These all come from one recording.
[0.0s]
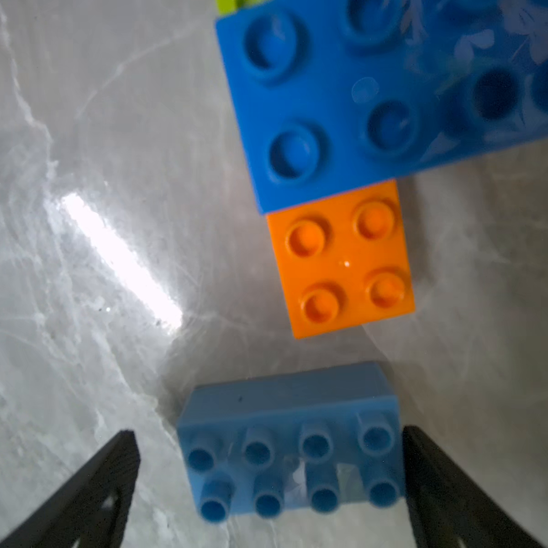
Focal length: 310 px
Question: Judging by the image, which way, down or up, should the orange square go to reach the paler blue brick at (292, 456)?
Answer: Down

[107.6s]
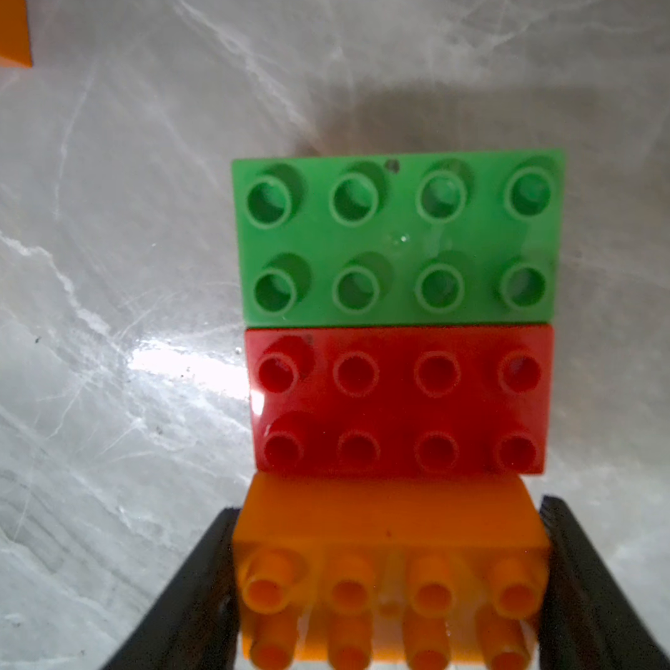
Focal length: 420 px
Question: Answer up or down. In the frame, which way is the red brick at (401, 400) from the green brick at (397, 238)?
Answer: Down

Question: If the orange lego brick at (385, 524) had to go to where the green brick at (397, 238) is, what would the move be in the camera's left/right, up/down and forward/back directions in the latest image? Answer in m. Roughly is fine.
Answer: Right by 0.00 meters, up by 0.05 meters, back by 0.00 meters

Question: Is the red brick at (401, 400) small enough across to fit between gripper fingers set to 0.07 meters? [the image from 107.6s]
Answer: Yep

